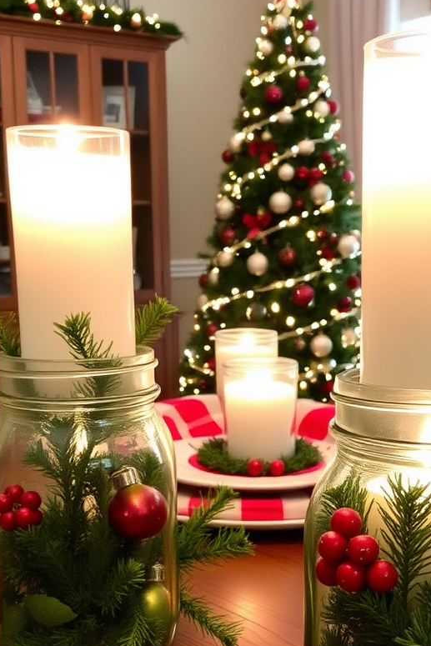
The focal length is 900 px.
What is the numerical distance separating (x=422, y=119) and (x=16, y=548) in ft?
0.99

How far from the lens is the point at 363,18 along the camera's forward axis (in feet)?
14.7

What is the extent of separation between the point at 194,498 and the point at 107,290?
13.9 inches

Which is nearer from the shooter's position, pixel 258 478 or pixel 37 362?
pixel 37 362

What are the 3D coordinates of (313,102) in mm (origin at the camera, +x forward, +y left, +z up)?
(2906, -307, 689)

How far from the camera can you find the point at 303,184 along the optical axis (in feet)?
9.47

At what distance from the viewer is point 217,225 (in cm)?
309

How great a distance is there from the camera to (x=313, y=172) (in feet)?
9.25

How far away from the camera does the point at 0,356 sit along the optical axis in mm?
502

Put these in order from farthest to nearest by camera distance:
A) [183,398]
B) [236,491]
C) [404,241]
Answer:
[183,398]
[236,491]
[404,241]

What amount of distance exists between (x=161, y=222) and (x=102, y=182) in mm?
3456

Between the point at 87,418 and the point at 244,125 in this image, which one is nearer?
the point at 87,418

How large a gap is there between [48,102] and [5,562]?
3427mm

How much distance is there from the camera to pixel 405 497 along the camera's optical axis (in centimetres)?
33

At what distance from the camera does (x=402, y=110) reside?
359 mm

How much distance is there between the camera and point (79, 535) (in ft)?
1.56

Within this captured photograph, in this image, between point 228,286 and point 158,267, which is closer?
point 228,286

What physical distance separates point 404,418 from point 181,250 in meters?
4.28

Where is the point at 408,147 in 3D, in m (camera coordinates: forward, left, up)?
(0.36, -0.08, 0.07)

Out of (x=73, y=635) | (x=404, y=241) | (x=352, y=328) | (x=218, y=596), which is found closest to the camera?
(x=404, y=241)

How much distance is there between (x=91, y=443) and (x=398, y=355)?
0.19 metres

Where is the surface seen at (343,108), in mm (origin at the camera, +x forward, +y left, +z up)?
(4578, -634, 1054)

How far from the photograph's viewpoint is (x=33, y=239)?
50cm
